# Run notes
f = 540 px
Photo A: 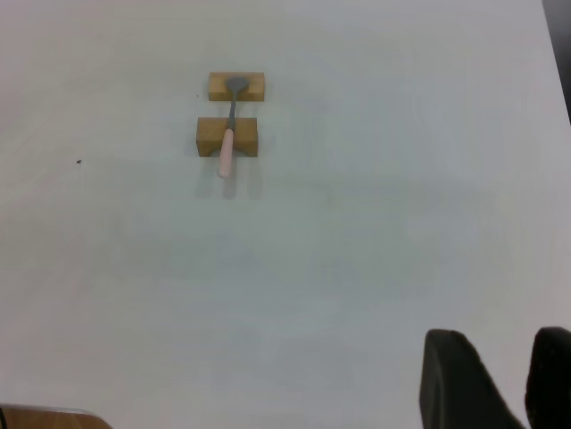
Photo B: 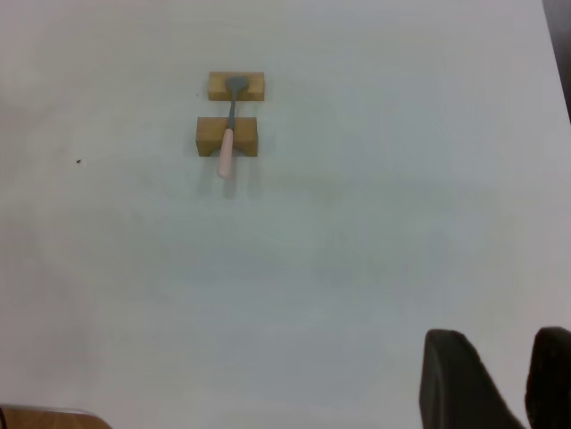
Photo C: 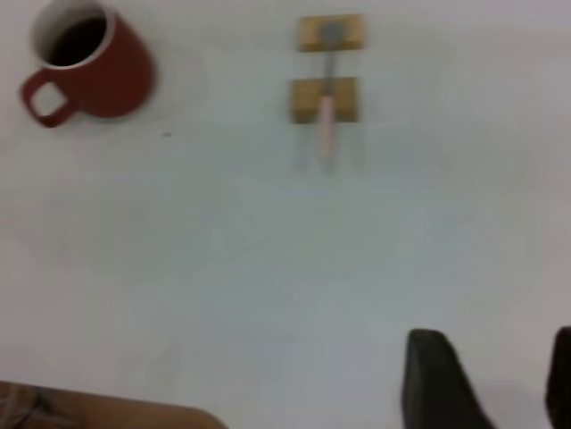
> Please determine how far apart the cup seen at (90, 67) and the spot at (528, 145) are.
39.2 cm
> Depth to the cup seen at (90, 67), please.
47.5 cm
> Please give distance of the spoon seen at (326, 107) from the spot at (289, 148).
5.7 cm
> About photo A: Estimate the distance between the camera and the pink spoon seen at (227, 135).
55.5 cm
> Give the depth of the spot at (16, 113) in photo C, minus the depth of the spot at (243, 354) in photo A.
9.0 cm
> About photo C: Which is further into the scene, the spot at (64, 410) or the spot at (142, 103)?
the spot at (142, 103)
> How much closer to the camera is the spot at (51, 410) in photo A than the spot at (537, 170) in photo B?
13.2 cm
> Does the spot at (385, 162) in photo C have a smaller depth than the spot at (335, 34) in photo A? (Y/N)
Y
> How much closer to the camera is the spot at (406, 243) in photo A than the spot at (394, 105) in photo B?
8.6 cm
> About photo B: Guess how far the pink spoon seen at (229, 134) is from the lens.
55.5 cm
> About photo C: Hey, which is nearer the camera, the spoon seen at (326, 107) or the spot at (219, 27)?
the spoon seen at (326, 107)
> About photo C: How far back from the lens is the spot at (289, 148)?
52.0 cm
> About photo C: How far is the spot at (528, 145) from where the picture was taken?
49.0 cm
